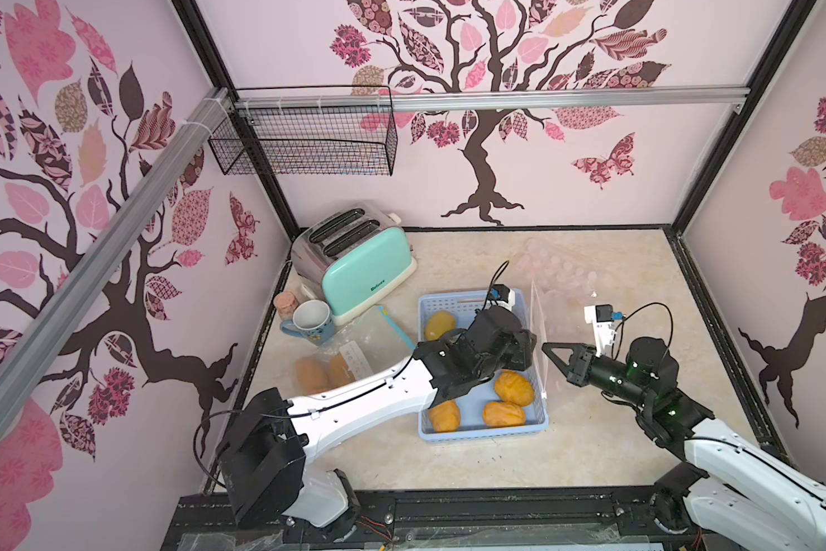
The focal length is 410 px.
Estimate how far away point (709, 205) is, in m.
1.15
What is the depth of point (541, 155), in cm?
109.5
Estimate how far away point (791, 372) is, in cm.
85.7
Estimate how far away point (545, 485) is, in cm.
79.5
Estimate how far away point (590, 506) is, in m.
0.78
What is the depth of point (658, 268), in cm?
114.0
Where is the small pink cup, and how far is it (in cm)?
(285, 302), 93.2 cm
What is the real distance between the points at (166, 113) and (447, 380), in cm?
71.9
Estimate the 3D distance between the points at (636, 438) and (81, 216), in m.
1.05
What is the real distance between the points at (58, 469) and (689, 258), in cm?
142.7
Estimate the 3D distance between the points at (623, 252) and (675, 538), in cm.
70.2
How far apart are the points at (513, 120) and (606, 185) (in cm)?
36.3
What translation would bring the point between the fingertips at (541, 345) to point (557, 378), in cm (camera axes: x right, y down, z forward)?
2.4, 5.7, -2.4
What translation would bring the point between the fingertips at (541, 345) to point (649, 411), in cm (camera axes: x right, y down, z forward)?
13.7, 7.1, -15.0
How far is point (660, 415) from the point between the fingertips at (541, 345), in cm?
22.7
